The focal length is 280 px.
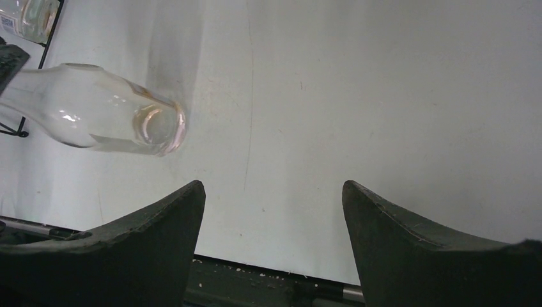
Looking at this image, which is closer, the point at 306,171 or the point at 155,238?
the point at 155,238

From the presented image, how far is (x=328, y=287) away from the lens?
319 mm

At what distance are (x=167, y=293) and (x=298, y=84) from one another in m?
0.29

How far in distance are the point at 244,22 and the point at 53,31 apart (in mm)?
378

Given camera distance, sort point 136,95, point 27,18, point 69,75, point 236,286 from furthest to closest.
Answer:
point 27,18
point 236,286
point 136,95
point 69,75

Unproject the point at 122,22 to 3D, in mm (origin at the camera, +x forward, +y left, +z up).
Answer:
(454, 252, 220)

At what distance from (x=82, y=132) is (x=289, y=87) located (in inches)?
9.13

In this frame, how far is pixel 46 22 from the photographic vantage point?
47.0 cm

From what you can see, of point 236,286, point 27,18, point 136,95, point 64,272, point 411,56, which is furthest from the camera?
point 27,18

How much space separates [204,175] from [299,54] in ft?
0.68

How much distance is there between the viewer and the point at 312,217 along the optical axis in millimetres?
331

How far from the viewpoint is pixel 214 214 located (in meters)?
0.37

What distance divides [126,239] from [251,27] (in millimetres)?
362

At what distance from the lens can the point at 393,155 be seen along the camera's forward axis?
1.014 ft

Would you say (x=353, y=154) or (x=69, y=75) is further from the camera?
(x=353, y=154)

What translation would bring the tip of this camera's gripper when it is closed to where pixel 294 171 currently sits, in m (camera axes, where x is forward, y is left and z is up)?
(0.194, -0.027, -0.004)

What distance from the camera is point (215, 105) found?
0.39 m

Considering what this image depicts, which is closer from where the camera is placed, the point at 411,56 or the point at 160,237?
the point at 160,237

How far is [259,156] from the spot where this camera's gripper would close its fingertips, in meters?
0.21

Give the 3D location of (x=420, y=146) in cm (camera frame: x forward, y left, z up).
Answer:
(30.1, -16.2, 0.8)

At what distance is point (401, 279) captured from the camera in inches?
3.12

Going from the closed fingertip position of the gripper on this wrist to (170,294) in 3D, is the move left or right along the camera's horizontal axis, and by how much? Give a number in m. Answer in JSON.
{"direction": "left", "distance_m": 0.038}

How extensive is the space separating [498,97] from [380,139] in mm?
123

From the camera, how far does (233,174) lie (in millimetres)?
368

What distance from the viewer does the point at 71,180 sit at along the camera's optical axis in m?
0.46

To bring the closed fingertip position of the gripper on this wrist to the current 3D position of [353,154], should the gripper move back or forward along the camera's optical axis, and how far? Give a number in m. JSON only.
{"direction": "forward", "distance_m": 0.174}

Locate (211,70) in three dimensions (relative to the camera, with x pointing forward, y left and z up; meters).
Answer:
(0.392, 0.088, 0.119)
